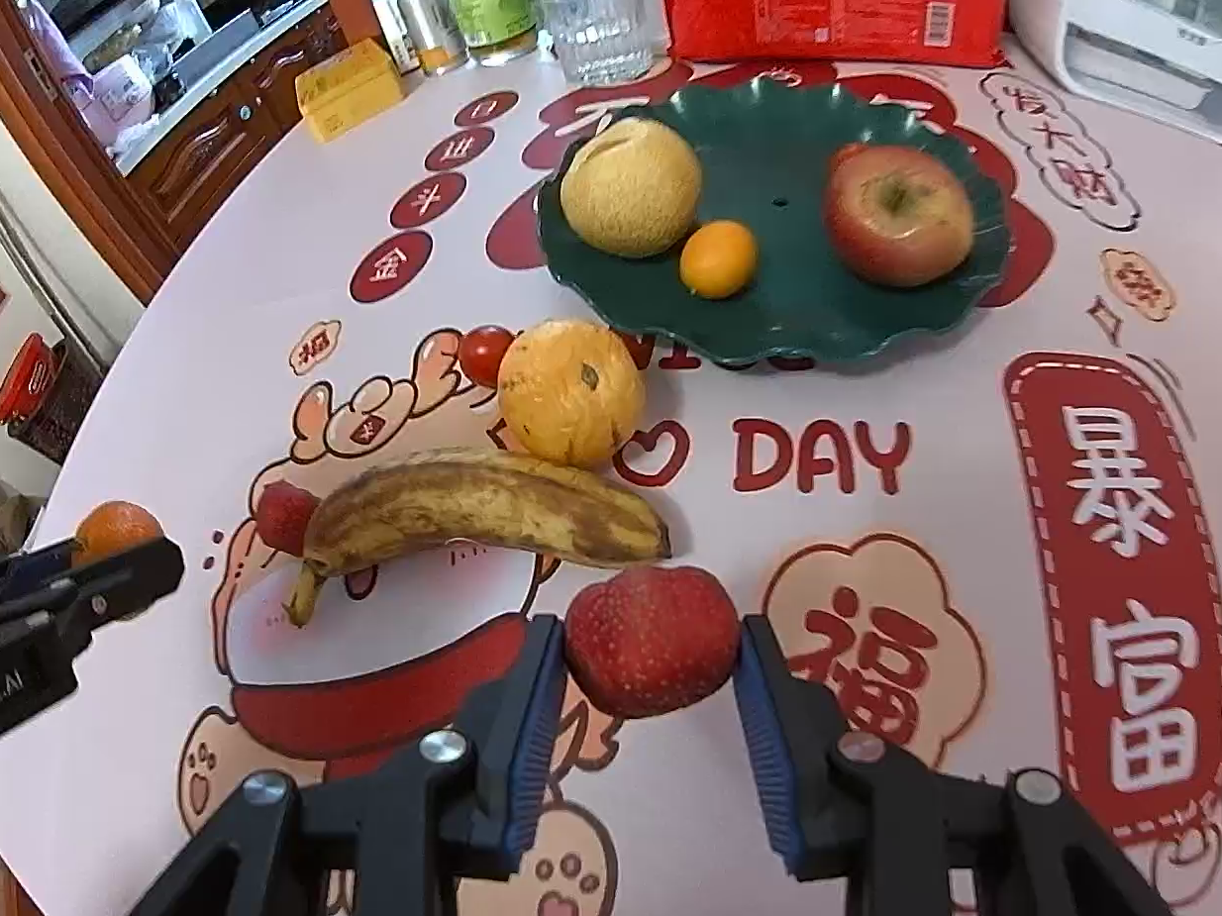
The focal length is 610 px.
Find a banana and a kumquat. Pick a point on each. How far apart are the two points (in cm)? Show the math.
Banana: at (488, 510), depth ≈ 20.0 cm
Kumquat: at (721, 259), depth ≈ 24.5 cm
Gap in the image plane ≈ 13.4 cm
Depth gap = 24.5 − 20.0 = 4.5 cm
Distance = √(gap in the image plane² + depth gap²) = √(13.4² + 4.5²) = 14.1 cm
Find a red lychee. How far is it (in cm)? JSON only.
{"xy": [651, 641], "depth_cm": 10.6}
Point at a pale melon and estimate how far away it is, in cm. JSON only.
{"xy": [632, 199], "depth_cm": 24.4}
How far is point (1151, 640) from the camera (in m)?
0.16
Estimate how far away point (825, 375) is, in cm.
24.2
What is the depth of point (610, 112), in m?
0.39
